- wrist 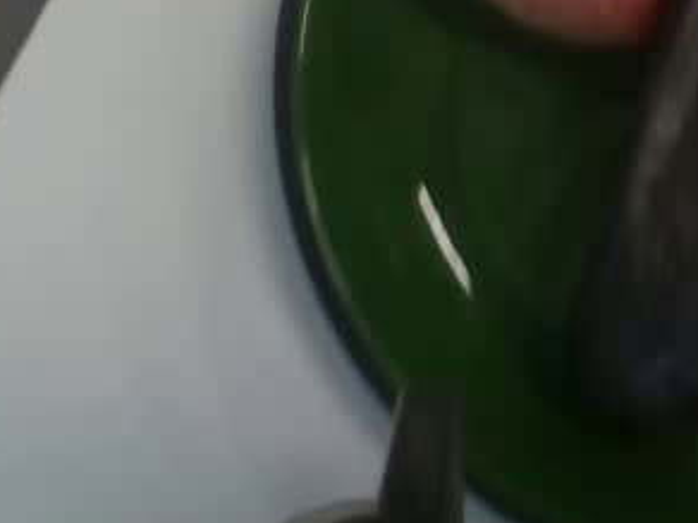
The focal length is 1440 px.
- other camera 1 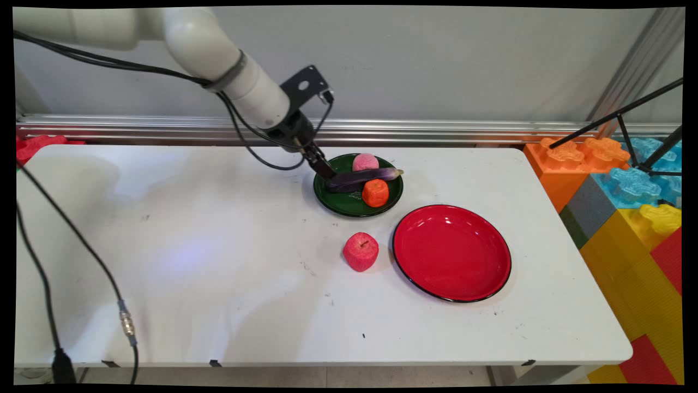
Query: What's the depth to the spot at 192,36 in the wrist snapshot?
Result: Approximately 35.9 centimetres
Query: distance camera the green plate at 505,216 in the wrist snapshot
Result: Approximately 32.9 centimetres
